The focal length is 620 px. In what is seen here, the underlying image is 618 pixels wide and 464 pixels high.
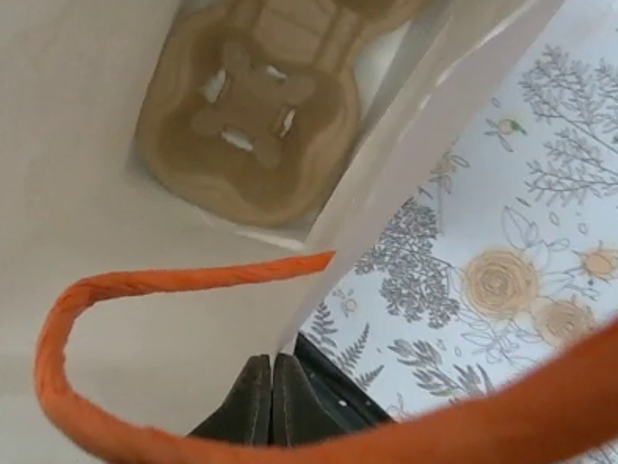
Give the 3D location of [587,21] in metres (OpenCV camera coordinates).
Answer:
(0.144, -0.108, 0.335)

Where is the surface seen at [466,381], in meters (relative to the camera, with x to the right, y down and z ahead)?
(0.095, 0.090, 0.368)

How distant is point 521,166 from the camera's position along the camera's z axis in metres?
0.351

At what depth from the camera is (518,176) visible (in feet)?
1.153

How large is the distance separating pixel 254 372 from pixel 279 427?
0.104 ft

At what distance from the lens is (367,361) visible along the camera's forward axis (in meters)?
0.392

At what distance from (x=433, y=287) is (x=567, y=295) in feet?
0.241

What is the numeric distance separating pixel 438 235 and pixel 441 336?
0.199ft

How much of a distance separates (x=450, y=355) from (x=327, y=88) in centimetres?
18.2

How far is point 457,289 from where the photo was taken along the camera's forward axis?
368 mm

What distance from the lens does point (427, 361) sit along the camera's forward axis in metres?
0.377

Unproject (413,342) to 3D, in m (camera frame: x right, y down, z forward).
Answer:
(0.064, 0.069, 0.380)

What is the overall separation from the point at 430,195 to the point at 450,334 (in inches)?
3.32

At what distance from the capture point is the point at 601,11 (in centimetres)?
33.2

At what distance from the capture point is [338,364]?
0.400m

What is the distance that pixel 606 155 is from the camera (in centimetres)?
33.4

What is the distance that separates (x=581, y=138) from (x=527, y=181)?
34mm

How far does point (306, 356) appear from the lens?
1.344ft
